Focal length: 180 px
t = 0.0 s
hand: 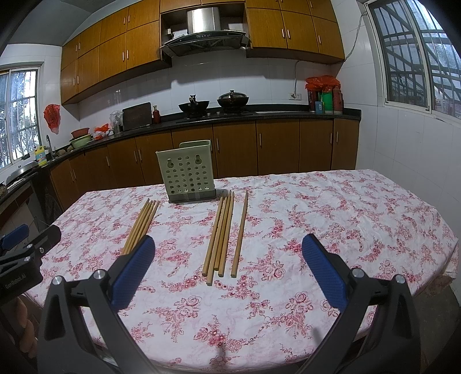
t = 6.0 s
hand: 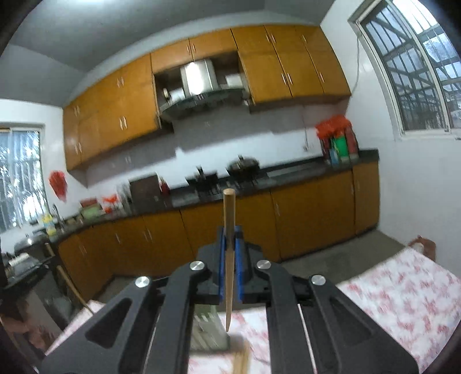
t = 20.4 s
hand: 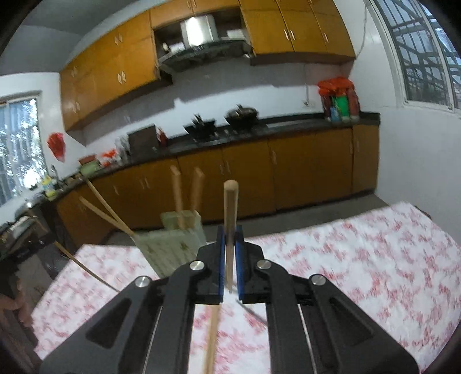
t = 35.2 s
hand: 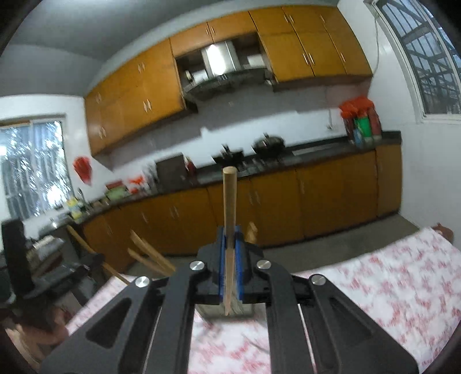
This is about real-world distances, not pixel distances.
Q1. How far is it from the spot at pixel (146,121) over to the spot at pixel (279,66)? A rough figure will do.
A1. It comes to 1.5 metres.

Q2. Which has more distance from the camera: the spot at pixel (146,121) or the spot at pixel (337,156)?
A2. The spot at pixel (146,121) is deeper.

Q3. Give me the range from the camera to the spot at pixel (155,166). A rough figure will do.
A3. Roughly 2.1 metres.

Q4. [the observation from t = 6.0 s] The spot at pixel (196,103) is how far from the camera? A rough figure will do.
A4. It's 1.5 metres away.

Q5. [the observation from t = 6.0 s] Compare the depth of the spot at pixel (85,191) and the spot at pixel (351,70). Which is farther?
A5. That would be the spot at pixel (85,191).

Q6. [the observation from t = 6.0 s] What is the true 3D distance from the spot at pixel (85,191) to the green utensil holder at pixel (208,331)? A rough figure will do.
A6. About 2.8 metres apart.

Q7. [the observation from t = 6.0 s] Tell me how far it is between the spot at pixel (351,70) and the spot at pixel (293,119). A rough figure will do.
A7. Approximately 0.9 metres.

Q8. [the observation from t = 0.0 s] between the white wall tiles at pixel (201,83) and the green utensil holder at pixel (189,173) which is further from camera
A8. Looks like the white wall tiles.

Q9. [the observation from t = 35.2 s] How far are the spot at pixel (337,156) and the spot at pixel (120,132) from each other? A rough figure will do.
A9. About 2.3 metres apart.

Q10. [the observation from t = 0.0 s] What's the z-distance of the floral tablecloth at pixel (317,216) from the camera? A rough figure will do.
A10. I'd estimate 0.4 metres.

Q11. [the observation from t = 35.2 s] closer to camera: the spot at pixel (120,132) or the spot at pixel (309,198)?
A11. The spot at pixel (309,198).

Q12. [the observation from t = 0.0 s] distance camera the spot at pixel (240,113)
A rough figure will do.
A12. 1.6 metres or so.

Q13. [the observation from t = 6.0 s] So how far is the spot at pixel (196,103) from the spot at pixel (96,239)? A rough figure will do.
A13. I'd say 1.8 metres.

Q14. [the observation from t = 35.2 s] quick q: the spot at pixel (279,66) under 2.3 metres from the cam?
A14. yes

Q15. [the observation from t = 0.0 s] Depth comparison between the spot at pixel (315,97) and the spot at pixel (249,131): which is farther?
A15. I think the spot at pixel (315,97).

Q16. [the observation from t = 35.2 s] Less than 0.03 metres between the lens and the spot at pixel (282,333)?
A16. no

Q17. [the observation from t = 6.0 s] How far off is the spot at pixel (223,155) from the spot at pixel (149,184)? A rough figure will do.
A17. Just about 0.9 metres.

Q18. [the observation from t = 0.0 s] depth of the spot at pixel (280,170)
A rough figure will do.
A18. About 1.7 metres from the camera.

